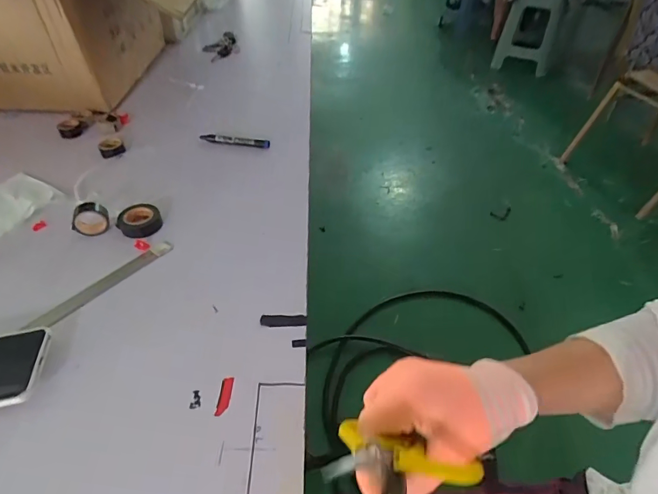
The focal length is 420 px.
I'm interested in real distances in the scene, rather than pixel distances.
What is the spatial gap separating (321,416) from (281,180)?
0.575 meters

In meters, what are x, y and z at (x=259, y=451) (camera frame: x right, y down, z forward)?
(-0.059, 0.174, 0.361)

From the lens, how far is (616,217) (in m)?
1.831

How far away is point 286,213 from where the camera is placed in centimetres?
87.5

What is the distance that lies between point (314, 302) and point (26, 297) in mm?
1200

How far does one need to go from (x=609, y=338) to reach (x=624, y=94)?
6.079 feet

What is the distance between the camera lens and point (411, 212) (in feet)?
6.057

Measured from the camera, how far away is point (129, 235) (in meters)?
0.555

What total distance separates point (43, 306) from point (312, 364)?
77.1 cm

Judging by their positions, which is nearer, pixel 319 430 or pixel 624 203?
pixel 319 430

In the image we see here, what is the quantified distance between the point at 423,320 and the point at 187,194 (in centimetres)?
79.2

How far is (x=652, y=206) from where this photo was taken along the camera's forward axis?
162.7cm

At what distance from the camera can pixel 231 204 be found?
83.7cm

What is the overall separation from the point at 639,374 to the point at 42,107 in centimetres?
101.6

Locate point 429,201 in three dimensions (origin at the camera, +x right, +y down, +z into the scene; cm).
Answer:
(44.5, -20.2, 187.6)

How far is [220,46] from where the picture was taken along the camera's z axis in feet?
3.752

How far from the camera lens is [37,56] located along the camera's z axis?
0.747m

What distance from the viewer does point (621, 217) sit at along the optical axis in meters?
1.850

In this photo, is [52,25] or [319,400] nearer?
[52,25]

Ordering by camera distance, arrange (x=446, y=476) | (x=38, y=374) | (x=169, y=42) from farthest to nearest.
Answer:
(x=169, y=42) > (x=38, y=374) > (x=446, y=476)

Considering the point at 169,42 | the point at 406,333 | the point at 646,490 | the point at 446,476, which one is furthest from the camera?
the point at 406,333

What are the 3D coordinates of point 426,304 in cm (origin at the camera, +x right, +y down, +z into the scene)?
(30.5, 18.1, 132.1)
